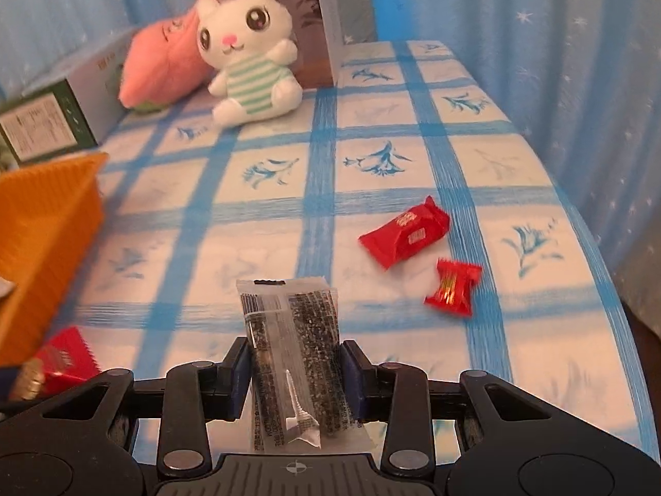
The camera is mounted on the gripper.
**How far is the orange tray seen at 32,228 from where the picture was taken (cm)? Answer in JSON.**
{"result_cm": 41.1}

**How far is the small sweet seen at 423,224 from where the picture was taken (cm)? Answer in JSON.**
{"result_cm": 27.0}

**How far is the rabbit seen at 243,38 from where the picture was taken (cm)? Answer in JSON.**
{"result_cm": 38.0}

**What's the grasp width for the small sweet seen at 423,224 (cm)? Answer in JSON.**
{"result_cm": 3.0}

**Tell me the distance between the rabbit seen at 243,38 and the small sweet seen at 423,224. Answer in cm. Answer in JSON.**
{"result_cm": 28.8}

